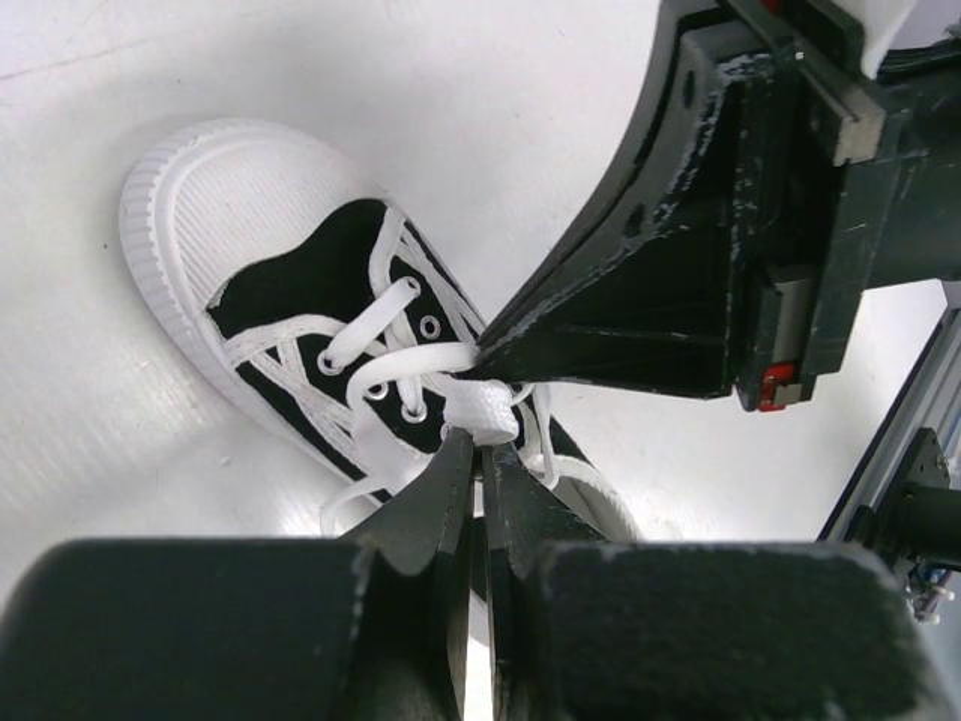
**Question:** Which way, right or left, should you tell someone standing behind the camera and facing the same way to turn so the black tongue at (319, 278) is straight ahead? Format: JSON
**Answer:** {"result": "left"}

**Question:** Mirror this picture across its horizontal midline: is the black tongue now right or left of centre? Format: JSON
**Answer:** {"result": "left"}

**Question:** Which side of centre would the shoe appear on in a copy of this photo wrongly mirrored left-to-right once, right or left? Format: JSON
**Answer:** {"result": "right"}

